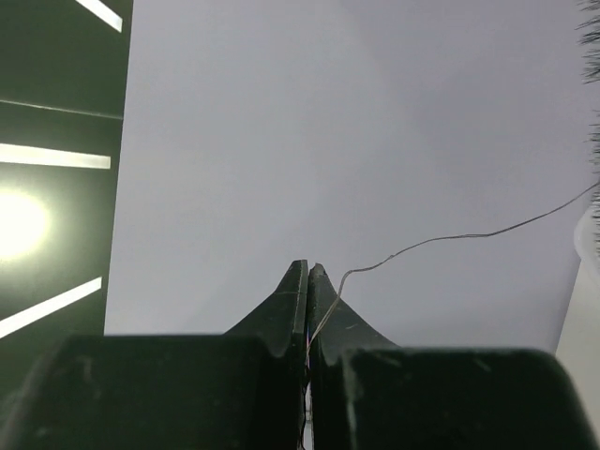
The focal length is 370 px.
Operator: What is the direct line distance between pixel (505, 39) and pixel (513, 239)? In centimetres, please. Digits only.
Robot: 37.8
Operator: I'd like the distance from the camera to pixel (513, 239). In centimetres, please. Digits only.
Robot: 72.3
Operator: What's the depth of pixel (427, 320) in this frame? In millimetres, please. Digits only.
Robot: 751
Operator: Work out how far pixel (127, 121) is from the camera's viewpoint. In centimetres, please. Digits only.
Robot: 71.3
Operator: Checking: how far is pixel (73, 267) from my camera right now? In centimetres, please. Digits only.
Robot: 233.0
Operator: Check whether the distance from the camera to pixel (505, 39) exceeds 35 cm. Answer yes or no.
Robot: yes
